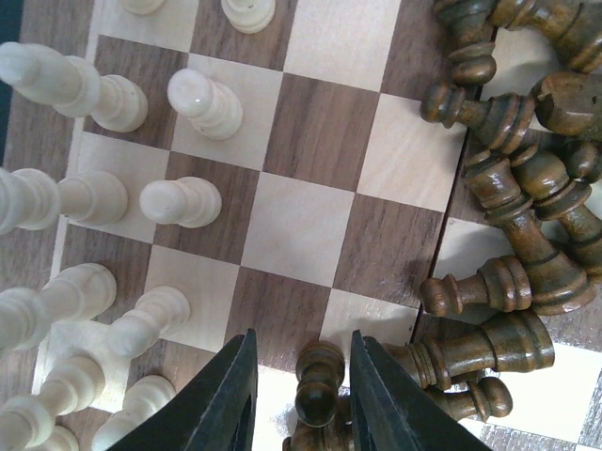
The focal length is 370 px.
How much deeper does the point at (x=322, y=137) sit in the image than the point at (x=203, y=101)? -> Looks like 0.9 inches.
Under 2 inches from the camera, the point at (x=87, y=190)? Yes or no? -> No
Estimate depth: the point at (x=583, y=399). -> It's 4.5 inches away.
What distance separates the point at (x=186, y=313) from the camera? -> Close to 4.6 inches.
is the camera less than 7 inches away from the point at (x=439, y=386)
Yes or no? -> Yes
